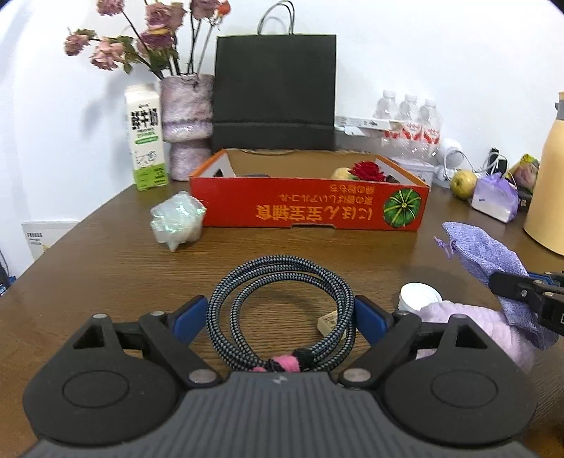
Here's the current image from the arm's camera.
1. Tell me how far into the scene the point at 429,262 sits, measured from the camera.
About 0.279 meters from the camera.
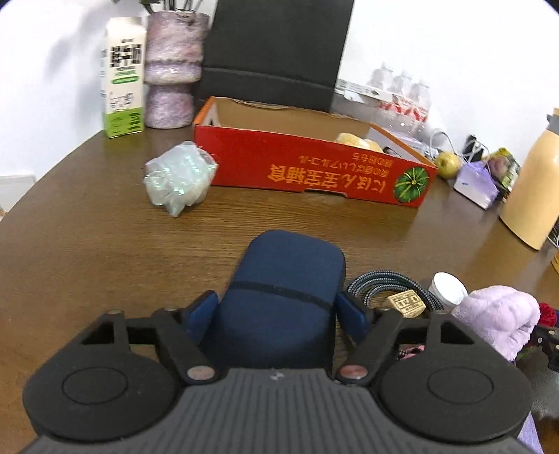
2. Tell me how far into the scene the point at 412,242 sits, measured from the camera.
About 0.272 meters from the camera.
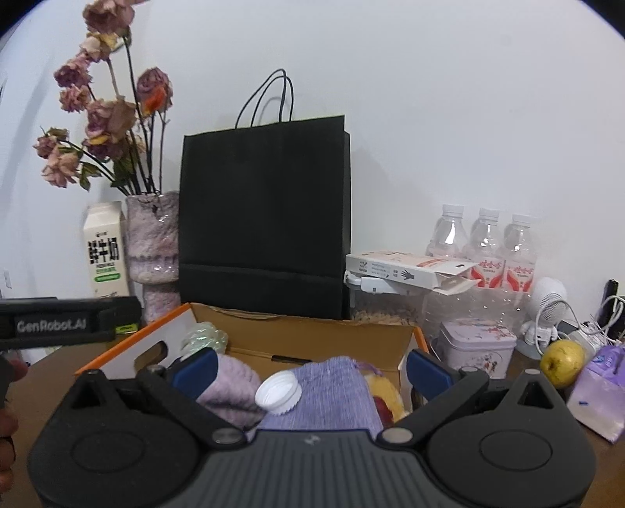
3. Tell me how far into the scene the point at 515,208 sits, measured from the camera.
About 0.383 meters from the camera.
